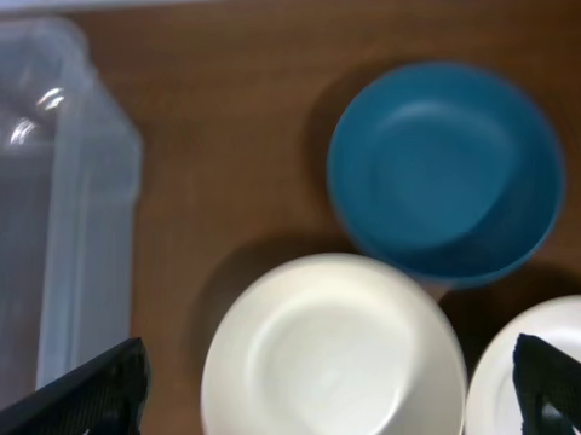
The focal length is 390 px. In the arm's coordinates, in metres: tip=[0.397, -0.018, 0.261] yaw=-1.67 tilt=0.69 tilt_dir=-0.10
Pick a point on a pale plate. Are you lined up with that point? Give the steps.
Pale plate: pixel (334, 363)
Going straight down, the gripper lands at: (323, 331)
Error right in the image ≈ 0.011 m
Error up in the image ≈ -0.026 m
Image right, in the arm's axes = (cos(yaw), sin(yaw)) = (cos(-1.67), sin(-1.67)) = (-0.099, -0.995)
Image up, in the arm's axes = (-sin(yaw), cos(yaw)) = (0.995, -0.099)
Move = error right × image right + error up × image up = 0.011 × (-0.099, -0.995) + (-0.026) × (0.995, -0.099) = (-0.027, -0.008) m
Goal = tip + move = (0.397, -0.018) + (-0.027, -0.008) = (0.370, -0.026) m
Distance to move = √((-0.027)² + (-0.008)²) = 0.028 m
Lined up (within 0.02 m)? 0.028 ≥ 0.02, so no
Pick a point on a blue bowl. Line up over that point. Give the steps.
Blue bowl: pixel (448, 179)
Going straight down, the gripper lands at: (323, 331)
Error right in the image ≈ 0.121 m
Error up in the image ≈ 0.145 m
Image right, in the arm's axes = (cos(yaw), sin(yaw)) = (cos(-1.67), sin(-1.67)) = (-0.099, -0.995)
Image up, in the arm's axes = (-sin(yaw), cos(yaw)) = (0.995, -0.099)
Move = error right × image right + error up × image up = 0.121 × (-0.099, -0.995) + 0.145 × (0.995, -0.099) = (0.132, -0.135) m
Goal = tip + move = (0.397, -0.018) + (0.132, -0.135) = (0.529, -0.153) m
Distance to move = √(0.132² + (-0.135)²) = 0.189 m
Lined up before moving (within 0.02 m)? 0.189 ≥ 0.02, so no
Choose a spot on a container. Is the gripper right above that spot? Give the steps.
Container: pixel (39, 139)
Going straight down, the gripper lands at: (323, 331)
Error right in the image ≈ -0.294 m
Error up in the image ≈ 0.187 m
Image right, in the arm's axes = (cos(yaw), sin(yaw)) = (cos(-1.67), sin(-1.67)) = (-0.099, -0.995)
Image up, in the arm's axes = (-sin(yaw), cos(yaw)) = (0.995, -0.099)
Move = error right × image right + error up × image up = -0.294 × (-0.099, -0.995) + 0.187 × (0.995, -0.099) = (0.215, 0.274) m
Goal = tip + move = (0.397, -0.018) + (0.215, 0.274) = (0.612, 0.256) m
Distance to move = √(0.215² + 0.274²) = 0.348 m
Lined up (within 0.02 m)? 0.348 ≥ 0.02, so no
